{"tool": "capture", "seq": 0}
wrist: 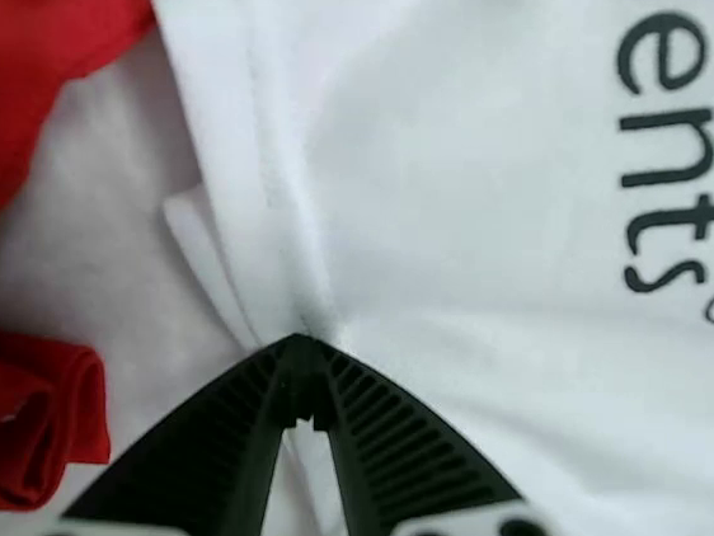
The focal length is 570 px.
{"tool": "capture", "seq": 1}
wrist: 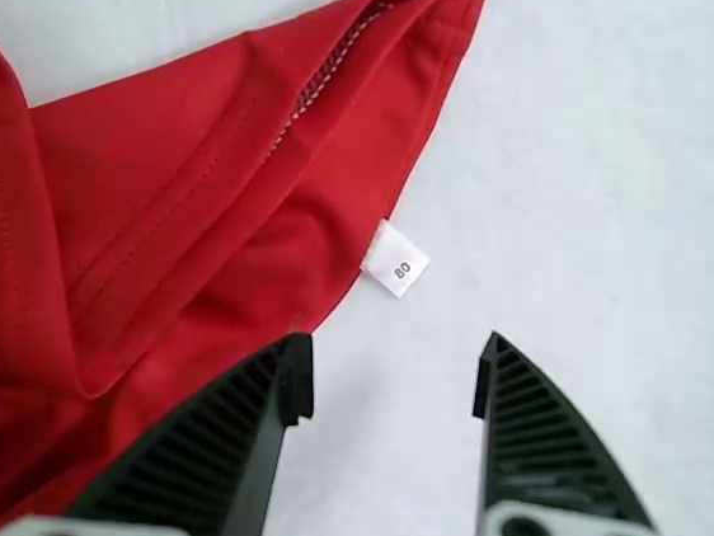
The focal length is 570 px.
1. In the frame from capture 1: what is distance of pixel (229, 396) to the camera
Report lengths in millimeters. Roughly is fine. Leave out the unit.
104
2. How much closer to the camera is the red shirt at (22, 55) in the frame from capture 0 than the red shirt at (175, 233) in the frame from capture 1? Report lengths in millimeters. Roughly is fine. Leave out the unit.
68
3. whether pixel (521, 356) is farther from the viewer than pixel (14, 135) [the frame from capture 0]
yes
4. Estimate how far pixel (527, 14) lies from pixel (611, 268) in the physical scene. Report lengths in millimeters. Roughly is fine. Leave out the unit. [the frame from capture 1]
71
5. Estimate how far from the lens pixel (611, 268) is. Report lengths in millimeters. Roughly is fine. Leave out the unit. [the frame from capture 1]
160
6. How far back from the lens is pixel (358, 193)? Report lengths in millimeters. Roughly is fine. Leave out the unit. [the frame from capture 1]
153
